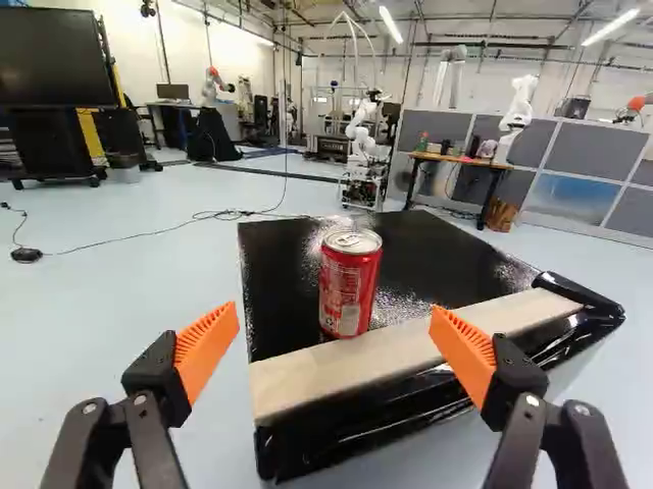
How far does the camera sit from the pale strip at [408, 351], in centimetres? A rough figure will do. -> Approx. 24 cm.
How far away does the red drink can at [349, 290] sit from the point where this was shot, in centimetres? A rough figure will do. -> Approx. 22 cm.
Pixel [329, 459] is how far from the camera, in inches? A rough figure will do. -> Approx. 7 in.
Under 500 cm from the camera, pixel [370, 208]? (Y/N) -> Y.
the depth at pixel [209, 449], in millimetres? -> Approx. 770 mm.
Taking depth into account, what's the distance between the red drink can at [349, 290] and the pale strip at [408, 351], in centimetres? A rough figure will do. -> Approx. 9 cm.
